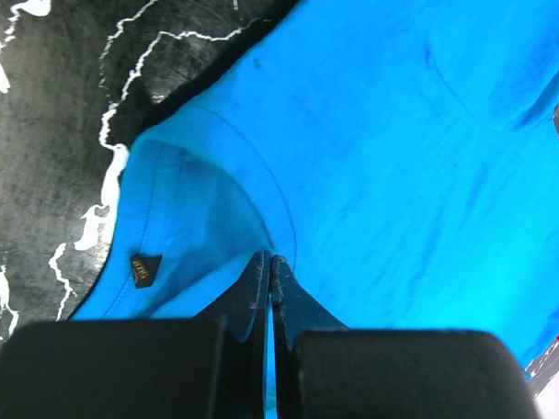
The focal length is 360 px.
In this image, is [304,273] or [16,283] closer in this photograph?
[16,283]

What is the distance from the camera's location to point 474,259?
1.044 feet

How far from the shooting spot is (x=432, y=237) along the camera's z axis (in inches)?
10.77

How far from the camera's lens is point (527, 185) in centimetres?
30.2

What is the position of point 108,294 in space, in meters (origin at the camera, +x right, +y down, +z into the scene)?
(-0.083, 0.041, 0.170)

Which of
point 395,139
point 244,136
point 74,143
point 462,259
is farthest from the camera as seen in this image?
point 462,259

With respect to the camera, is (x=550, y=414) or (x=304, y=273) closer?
(x=304, y=273)

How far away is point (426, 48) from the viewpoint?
19.0 centimetres

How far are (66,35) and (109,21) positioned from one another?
0.050ft

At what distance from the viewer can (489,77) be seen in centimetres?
21.9

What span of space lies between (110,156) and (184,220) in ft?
0.143

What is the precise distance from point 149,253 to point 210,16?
10.7cm

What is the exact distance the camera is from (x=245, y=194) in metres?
0.179

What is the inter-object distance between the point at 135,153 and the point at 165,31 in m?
0.049

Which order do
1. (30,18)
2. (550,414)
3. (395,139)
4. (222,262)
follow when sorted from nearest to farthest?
(30,18) → (222,262) → (395,139) → (550,414)

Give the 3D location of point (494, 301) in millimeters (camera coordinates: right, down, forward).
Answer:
(228, 98, 378)

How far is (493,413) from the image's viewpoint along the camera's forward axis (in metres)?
0.029

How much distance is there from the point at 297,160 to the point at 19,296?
0.469ft

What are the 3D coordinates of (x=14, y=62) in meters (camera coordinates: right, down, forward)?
(-0.090, -0.050, 0.121)

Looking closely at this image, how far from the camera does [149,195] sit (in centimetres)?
15.8

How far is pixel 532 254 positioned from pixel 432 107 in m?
0.256

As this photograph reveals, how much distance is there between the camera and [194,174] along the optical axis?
0.164m

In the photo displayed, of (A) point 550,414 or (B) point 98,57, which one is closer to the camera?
(B) point 98,57
